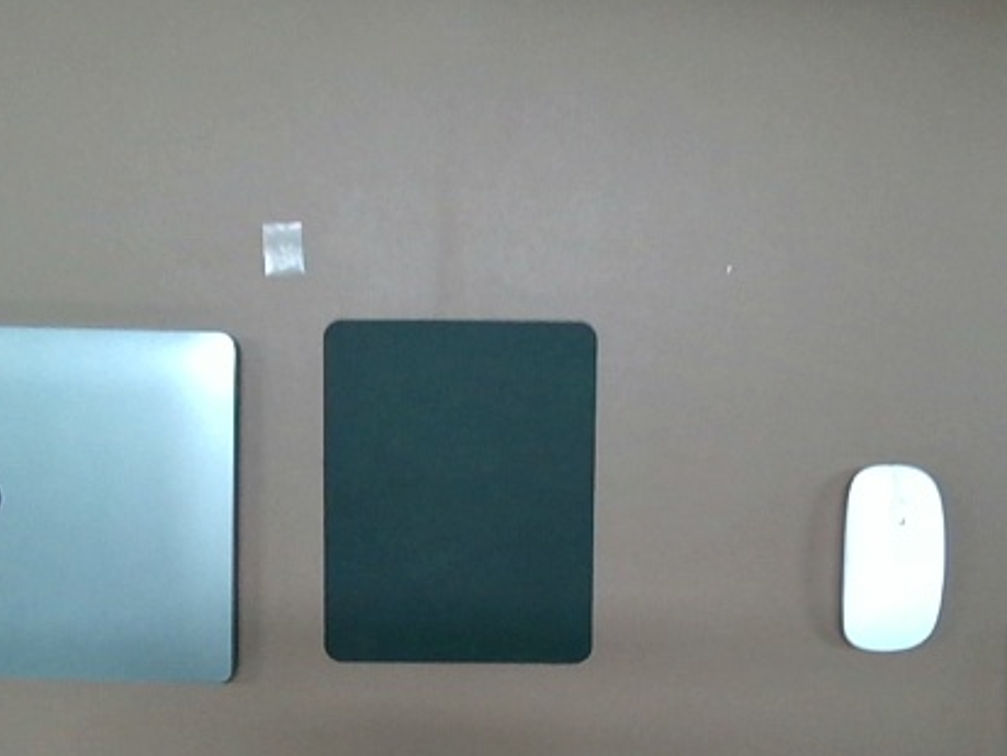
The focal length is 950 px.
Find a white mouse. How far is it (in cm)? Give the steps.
Position in the image: (893, 548)
Opposite edges: (891, 651), (898, 466)
Span in pixels = sqrt((898 - 891)^2 + (651 - 466)^2) = 185 px
Real span ≈ 11.2 cm
Distance = focal length * real span / span in pixels = 950 * 11.2 / 185 = 57.5 cm
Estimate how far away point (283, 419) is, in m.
0.565
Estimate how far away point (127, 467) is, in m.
0.557
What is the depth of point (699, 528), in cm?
57.3
